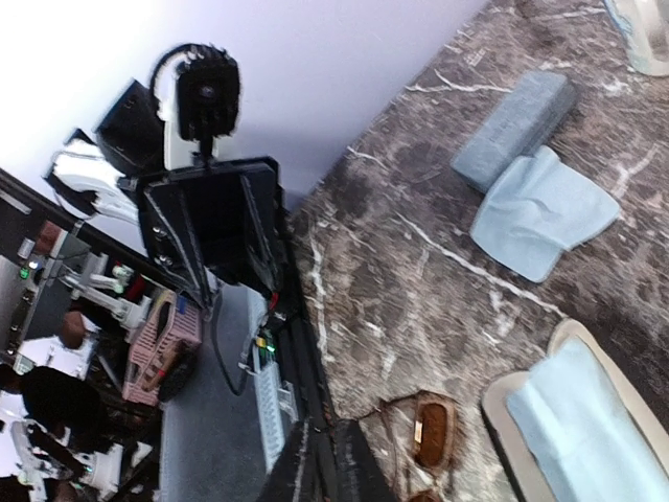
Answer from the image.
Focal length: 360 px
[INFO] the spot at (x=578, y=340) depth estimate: 0.18 meters
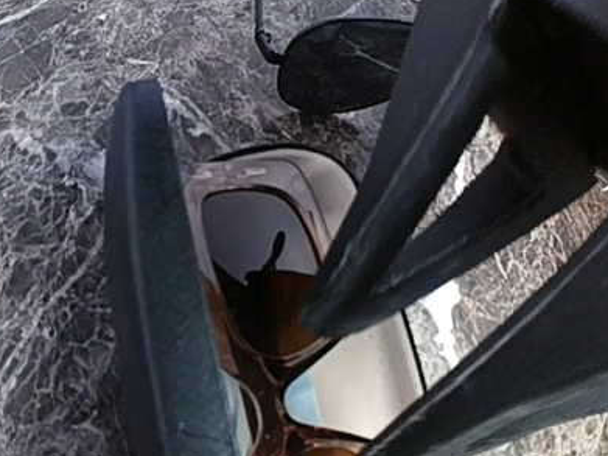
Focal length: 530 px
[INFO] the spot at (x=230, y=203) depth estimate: 0.15 meters
